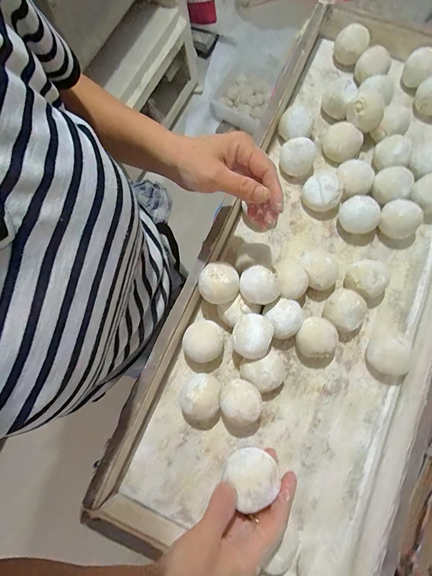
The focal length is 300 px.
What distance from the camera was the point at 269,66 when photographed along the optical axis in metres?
1.43

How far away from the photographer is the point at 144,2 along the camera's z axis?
1.25 metres

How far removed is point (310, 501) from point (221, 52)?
181.3 centimetres

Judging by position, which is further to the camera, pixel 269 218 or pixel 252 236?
pixel 252 236

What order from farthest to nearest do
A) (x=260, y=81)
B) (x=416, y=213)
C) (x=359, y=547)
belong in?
(x=260, y=81)
(x=416, y=213)
(x=359, y=547)

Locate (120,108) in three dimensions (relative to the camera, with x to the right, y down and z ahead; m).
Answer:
(-0.107, -0.202, 0.339)

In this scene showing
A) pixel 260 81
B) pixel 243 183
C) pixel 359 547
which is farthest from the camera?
pixel 260 81

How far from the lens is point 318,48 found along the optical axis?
53.9 cm

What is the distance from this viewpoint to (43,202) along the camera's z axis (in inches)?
8.21

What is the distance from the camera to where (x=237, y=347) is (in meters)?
0.38

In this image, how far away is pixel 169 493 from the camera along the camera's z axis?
38.3 centimetres

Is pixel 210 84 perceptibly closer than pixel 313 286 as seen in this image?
No

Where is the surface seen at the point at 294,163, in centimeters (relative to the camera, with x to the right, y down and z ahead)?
(12.1, -19.2, 46.4)

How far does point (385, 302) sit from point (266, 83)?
1412mm

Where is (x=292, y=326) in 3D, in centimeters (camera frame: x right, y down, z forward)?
(9.8, 4.9, 38.7)

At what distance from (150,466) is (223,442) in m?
0.10

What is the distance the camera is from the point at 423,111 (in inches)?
19.25

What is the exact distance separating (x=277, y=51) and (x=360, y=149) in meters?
1.30

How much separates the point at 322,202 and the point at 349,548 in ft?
1.46

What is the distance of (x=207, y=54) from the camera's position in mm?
1538

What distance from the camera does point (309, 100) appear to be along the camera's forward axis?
0.52 meters

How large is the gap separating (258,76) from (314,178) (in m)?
1.33
